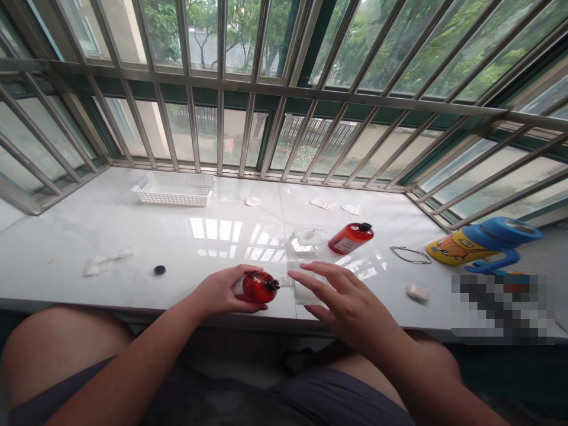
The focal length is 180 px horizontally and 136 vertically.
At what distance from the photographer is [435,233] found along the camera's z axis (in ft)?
2.907

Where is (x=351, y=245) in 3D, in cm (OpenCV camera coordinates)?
(17.7, 11.7, 55.8)

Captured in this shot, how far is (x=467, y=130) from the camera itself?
807 millimetres

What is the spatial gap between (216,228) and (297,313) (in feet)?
3.024

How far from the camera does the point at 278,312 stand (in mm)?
428

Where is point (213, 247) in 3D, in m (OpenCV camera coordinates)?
(-0.594, 0.385, 1.446)

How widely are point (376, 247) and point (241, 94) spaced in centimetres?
115.8

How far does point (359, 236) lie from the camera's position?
542 mm

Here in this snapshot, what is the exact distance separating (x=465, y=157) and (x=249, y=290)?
102.2 centimetres

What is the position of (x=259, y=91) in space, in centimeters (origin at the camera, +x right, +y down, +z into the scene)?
(-7.8, -48.9, 54.6)

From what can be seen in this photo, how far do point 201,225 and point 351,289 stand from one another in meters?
1.118

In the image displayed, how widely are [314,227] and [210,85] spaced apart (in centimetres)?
62.8

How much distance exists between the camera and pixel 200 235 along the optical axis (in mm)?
1285

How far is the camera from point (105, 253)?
0.393 metres

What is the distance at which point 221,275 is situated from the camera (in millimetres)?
336

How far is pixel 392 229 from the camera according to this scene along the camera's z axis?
105.9 cm

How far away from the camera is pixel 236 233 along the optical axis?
1320 mm

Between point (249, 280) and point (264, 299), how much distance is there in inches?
2.03
